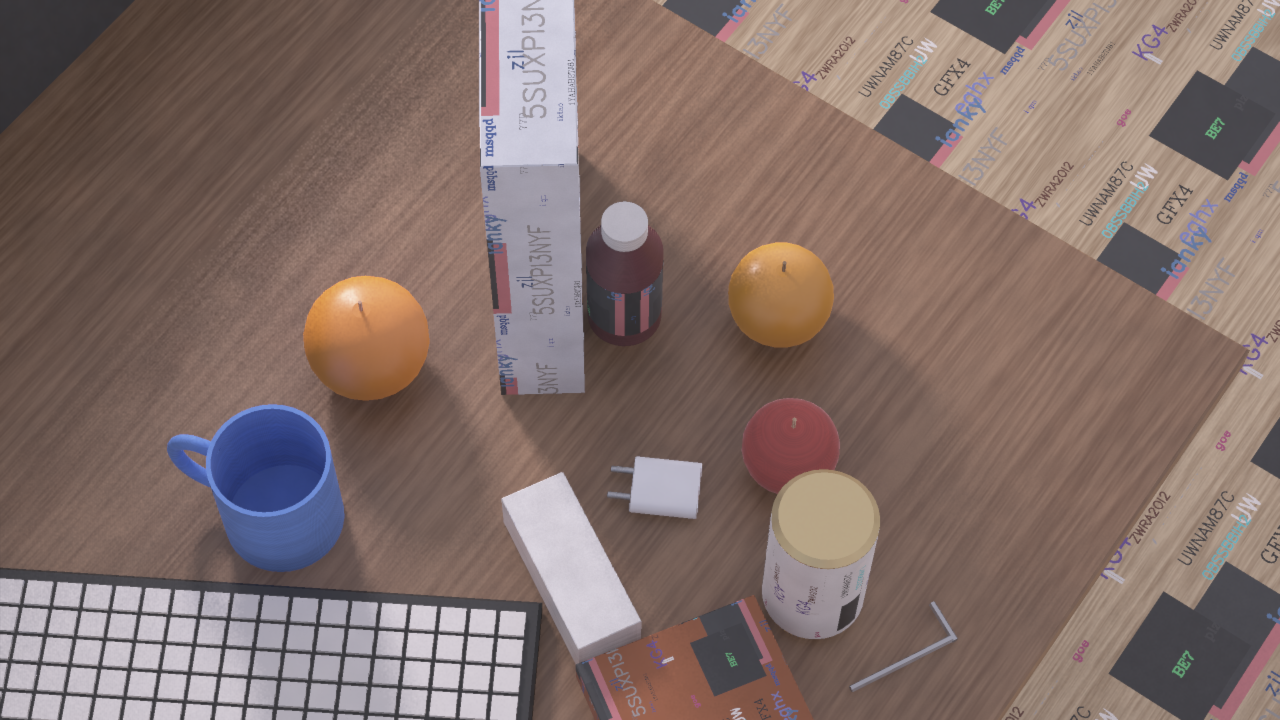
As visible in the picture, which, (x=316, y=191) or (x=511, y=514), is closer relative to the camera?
(x=511, y=514)

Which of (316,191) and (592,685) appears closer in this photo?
(592,685)

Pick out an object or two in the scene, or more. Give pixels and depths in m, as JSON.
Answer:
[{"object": "keyboard", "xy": [257, 651], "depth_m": 1.565}, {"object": "box", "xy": [532, 192], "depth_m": 1.446}]

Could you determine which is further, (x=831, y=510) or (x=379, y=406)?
(x=379, y=406)

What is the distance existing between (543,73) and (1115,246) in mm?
1421

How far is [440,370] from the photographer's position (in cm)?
168.0

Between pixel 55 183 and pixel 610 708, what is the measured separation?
0.561 meters

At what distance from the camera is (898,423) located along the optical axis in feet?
5.457

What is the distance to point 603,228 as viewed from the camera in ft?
5.224

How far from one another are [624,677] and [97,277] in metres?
0.474

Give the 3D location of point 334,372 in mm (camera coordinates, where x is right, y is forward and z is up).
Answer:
(-200, 1618, -8)

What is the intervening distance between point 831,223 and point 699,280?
104 millimetres

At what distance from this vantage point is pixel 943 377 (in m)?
1.680

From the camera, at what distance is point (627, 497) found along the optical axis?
1627mm

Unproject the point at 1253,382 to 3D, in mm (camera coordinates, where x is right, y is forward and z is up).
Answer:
(661, 2666, -24)

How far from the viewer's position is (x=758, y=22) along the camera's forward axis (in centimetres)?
288.7

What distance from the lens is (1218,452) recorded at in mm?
2626

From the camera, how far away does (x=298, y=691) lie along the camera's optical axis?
1.552 metres
